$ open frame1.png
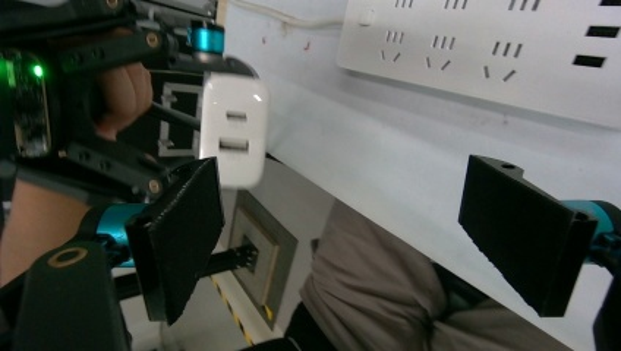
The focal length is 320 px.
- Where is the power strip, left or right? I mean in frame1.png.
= right
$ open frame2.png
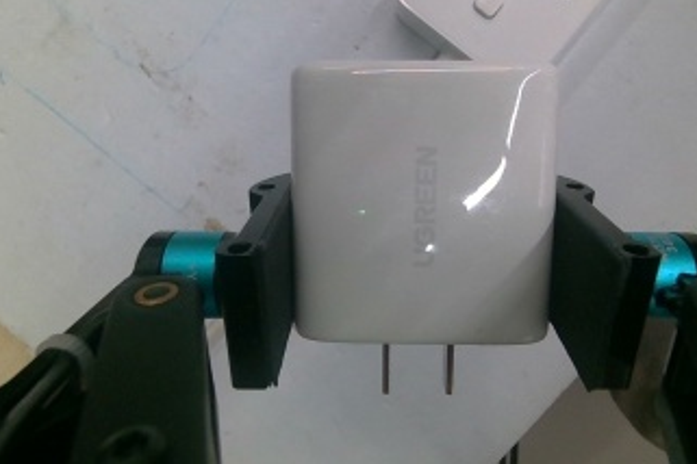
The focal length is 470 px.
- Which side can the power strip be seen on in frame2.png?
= right
